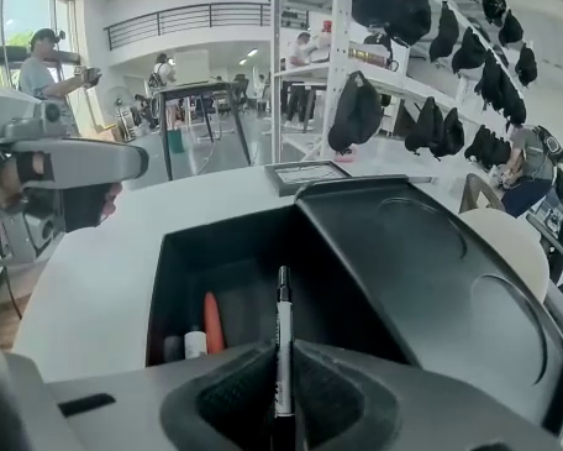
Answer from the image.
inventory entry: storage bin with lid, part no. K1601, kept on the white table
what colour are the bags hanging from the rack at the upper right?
black
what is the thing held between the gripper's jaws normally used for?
it's a marker pen, used for writing or drawing.
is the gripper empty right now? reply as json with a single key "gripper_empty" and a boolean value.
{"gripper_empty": false}
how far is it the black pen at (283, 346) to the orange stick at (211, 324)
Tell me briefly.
That's roughly 2.5 inches.
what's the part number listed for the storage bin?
K1601
